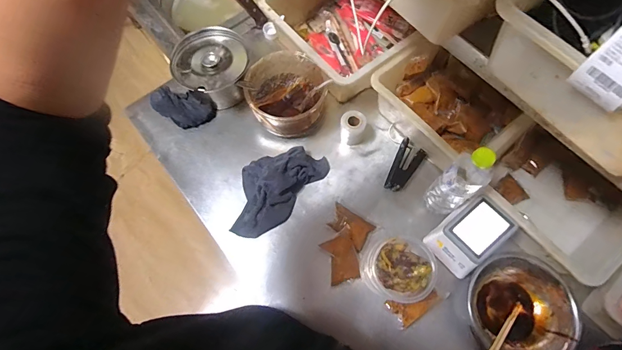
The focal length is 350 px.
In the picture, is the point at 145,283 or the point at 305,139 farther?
the point at 145,283

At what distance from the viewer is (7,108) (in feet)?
0.709

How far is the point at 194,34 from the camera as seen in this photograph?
2.596 ft

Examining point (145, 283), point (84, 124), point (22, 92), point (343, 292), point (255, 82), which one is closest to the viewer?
point (22, 92)

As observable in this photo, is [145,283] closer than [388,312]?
No

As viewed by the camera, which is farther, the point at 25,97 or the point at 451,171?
the point at 451,171

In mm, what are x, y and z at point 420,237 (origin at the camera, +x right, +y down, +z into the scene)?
(224, 127, 707)

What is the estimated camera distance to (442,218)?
70.7 cm

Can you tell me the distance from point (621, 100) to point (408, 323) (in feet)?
1.515

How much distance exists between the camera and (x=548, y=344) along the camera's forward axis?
59.5 cm

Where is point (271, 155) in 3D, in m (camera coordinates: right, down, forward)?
(-0.090, -0.045, 0.784)

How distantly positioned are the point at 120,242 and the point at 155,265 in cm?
19.5

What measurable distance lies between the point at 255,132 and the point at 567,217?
0.690 meters

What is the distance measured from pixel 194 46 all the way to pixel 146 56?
1356 millimetres

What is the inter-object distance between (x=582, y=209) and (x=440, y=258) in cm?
32.7

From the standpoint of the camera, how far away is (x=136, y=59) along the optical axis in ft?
5.929

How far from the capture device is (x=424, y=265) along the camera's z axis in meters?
0.576

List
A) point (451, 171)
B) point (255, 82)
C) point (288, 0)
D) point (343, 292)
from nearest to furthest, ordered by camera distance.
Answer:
1. point (451, 171)
2. point (343, 292)
3. point (255, 82)
4. point (288, 0)

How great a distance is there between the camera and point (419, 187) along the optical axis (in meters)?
0.745

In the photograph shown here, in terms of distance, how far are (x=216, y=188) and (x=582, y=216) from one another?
76.8cm

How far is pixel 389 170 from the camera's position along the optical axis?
0.763 metres

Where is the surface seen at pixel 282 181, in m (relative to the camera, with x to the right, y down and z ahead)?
(-0.059, 0.013, 0.709)

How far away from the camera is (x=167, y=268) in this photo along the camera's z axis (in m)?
1.542
